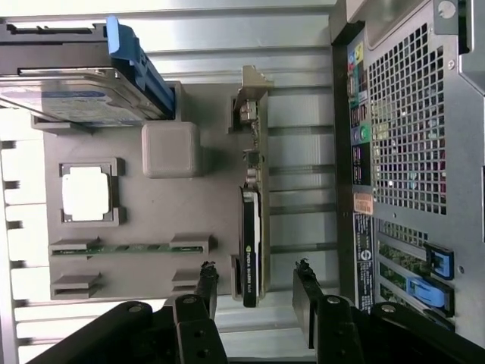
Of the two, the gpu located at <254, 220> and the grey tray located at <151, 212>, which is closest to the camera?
The gpu
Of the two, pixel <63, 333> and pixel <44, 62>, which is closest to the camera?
Pixel <44, 62>
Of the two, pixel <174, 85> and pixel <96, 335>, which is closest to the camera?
Pixel <96, 335>
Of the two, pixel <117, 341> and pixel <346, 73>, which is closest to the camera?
Pixel <117, 341>
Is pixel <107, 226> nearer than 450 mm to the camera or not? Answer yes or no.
Yes
